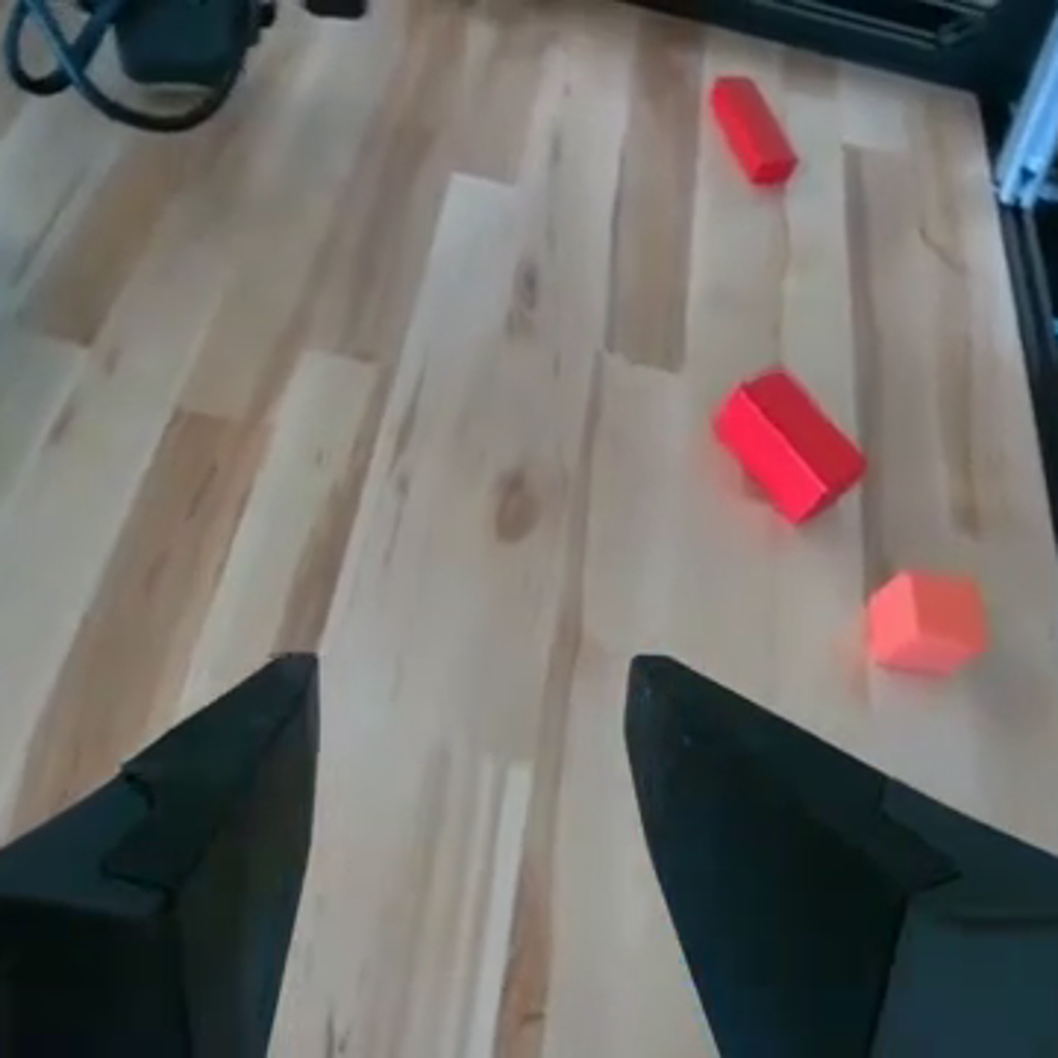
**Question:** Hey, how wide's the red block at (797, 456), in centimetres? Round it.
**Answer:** 4

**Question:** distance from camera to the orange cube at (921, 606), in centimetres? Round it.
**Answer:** 37

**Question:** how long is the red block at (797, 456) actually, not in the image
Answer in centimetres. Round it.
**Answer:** 6

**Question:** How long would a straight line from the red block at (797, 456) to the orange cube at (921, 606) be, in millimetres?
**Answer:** 79

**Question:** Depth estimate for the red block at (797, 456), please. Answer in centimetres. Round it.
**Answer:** 41

